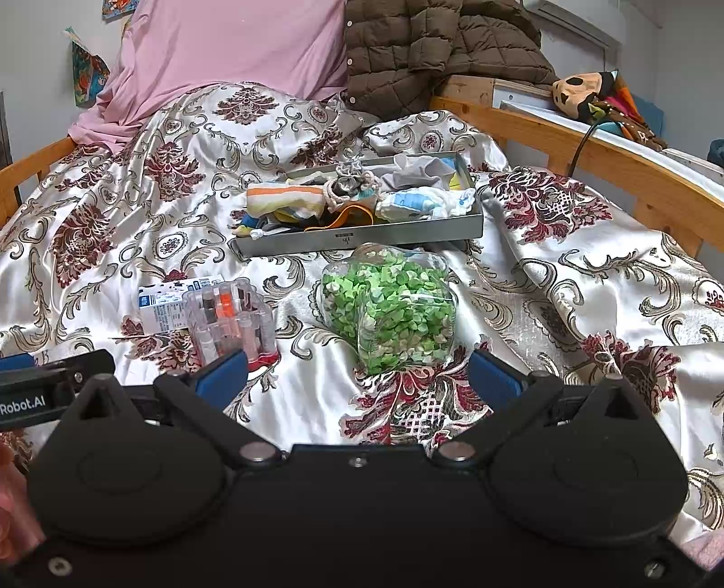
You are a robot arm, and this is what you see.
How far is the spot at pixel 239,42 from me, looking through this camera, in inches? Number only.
37.0
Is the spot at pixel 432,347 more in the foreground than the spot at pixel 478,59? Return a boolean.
True
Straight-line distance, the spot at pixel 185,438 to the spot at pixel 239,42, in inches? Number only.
54.0
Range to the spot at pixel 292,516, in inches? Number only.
1.7
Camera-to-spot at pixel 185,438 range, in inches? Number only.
2.2
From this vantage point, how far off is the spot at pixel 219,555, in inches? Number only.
1.3
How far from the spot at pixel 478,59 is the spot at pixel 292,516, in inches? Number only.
44.9
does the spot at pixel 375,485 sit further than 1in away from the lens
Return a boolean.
True
